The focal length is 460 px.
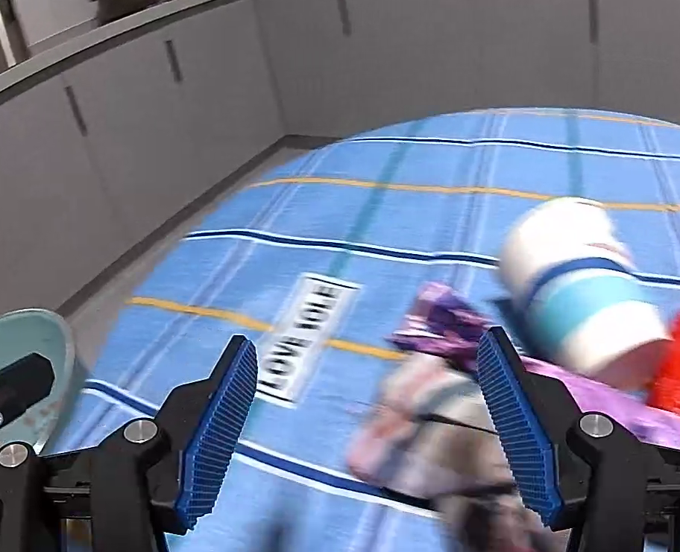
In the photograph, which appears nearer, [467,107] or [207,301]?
[207,301]

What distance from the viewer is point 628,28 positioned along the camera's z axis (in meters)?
0.930

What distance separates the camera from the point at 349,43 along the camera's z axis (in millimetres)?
1463

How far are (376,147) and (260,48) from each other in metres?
1.493

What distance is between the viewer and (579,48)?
1.050 m

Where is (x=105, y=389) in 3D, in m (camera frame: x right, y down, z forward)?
(-0.138, 0.070, 0.242)

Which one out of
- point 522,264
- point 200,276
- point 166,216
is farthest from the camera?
point 166,216

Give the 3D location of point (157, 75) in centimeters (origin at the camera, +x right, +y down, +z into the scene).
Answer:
(-60.8, -63.9, 132.3)

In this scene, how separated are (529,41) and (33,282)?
5.344 feet

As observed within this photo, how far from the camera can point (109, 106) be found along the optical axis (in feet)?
3.982

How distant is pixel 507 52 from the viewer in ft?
3.891

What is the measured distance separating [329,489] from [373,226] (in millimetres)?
193

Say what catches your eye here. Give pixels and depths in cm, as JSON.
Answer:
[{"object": "purple wrapper", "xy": [440, 320], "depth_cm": 24.1}, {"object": "plaid cloth", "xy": [428, 428], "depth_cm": 18.0}]

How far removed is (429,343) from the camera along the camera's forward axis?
23.5 centimetres

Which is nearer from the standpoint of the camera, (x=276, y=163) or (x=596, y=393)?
(x=596, y=393)

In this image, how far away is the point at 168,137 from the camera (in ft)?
4.720

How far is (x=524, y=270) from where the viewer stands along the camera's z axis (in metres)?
0.207

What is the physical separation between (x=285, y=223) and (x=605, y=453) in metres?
0.304
